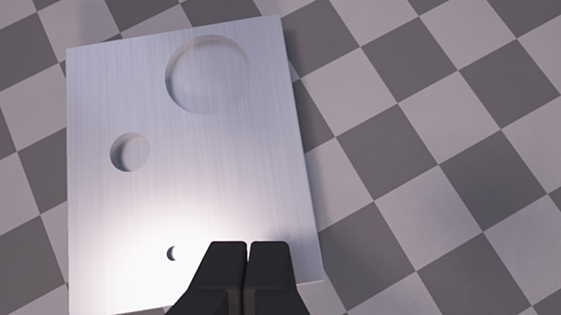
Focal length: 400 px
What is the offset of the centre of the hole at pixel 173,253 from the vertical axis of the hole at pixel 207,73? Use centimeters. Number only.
7.7

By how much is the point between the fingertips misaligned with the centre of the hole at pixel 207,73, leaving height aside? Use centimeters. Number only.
8.6

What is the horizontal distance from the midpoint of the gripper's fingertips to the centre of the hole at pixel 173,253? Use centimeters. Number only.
3.6

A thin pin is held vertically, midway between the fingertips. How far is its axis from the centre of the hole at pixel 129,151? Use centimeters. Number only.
7.4

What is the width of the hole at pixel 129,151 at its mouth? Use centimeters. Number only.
1.7

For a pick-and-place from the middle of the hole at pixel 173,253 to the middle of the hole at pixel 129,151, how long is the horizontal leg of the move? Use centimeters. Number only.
4.7

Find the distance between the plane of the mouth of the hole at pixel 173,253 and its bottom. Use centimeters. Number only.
0.5

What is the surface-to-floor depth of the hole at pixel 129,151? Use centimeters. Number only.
0.7

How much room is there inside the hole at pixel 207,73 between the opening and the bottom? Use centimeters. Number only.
0.5

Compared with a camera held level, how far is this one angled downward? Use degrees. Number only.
77

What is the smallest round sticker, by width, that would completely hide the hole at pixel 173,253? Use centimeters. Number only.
0.6

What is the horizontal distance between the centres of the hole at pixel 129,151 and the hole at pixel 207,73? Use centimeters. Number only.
4.7

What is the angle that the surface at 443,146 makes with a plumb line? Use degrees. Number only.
90

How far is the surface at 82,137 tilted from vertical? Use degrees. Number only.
90

